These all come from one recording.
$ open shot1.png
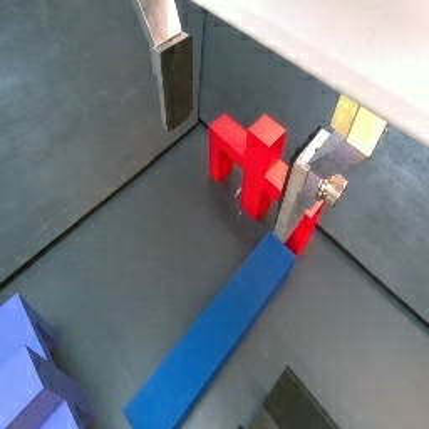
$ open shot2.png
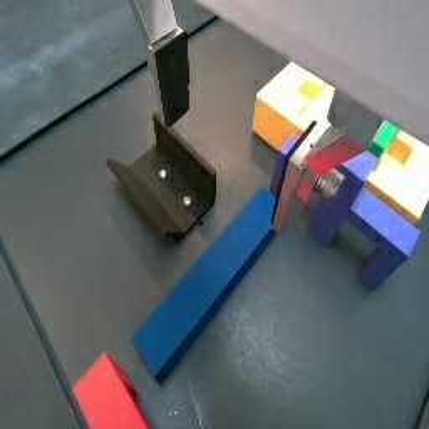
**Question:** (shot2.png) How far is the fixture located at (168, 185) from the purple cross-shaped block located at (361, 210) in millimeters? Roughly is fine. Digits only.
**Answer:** 236

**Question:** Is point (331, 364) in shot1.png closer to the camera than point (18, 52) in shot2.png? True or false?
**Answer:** true

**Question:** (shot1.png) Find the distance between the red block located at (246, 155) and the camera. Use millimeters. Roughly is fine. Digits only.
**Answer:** 303

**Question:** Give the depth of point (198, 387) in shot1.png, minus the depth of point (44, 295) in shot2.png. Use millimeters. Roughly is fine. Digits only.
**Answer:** -74

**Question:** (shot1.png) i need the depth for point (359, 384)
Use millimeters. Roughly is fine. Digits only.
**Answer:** 260

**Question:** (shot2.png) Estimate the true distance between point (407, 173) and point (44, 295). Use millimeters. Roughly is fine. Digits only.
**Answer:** 443

